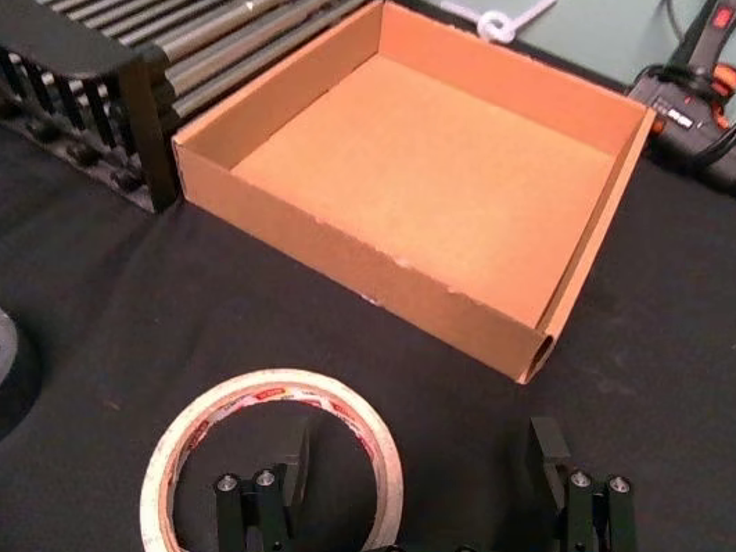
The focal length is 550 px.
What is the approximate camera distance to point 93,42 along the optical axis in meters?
0.226

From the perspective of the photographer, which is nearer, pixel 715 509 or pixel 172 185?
pixel 715 509

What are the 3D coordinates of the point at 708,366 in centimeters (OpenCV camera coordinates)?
(16.4, 4.4, 25.2)

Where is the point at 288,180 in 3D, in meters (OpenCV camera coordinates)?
(-0.044, -0.053, 0.308)

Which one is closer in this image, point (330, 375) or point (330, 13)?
point (330, 375)

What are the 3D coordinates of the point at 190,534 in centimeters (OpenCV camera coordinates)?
(-6.2, 9.0, 19.4)

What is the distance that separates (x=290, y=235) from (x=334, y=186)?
0.188 feet

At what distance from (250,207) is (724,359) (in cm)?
24.2

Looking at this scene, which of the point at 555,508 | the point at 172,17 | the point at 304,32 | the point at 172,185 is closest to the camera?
the point at 555,508

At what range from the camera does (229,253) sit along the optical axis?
0.273m

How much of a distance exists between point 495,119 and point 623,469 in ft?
0.775

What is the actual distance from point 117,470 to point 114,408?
2.6 cm

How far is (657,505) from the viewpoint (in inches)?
8.24

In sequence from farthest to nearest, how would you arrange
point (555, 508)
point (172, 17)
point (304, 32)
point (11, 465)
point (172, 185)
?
point (172, 17), point (304, 32), point (172, 185), point (11, 465), point (555, 508)

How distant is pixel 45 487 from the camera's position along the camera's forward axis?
20.0cm

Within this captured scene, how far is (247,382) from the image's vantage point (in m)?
0.223

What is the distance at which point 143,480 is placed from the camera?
20.2 cm

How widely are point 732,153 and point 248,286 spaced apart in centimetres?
30.0

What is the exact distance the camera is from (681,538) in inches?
7.95

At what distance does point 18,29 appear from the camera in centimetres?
22.9

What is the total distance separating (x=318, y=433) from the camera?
219mm

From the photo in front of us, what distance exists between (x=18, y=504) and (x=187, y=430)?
2.31 inches

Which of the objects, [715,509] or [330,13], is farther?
[330,13]
